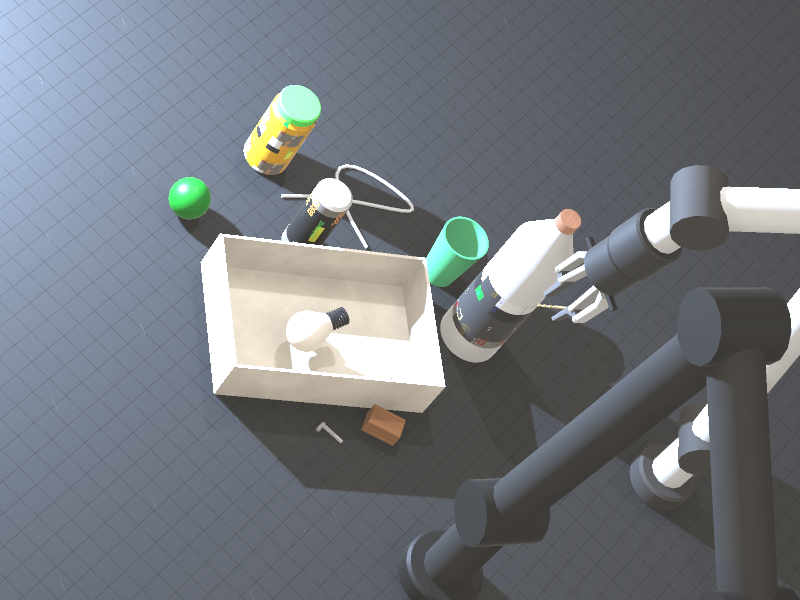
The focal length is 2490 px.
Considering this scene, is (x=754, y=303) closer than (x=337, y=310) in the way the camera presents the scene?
Yes

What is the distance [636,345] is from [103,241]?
799mm

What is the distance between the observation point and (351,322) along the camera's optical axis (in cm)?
338.3

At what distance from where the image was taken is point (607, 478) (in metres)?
3.43

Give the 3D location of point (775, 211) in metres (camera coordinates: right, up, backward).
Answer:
(0.438, 0.103, -2.906)

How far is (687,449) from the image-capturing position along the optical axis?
10.915ft

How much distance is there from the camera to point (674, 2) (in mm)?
3973

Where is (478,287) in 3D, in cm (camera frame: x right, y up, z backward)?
(10.6, 1.7, -334.7)

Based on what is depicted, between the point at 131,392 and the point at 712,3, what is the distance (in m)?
1.32

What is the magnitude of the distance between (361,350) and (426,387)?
122 mm

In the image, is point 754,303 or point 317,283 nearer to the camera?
point 754,303

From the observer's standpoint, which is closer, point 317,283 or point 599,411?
point 599,411

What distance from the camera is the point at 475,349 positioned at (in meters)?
3.41

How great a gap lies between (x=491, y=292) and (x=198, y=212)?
1.332 feet

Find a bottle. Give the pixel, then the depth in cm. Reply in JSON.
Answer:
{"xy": [509, 287], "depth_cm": 329.3}

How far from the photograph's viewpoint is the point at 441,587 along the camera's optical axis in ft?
10.46

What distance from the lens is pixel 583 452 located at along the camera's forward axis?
2.87 metres

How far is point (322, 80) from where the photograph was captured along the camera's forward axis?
3.58 meters
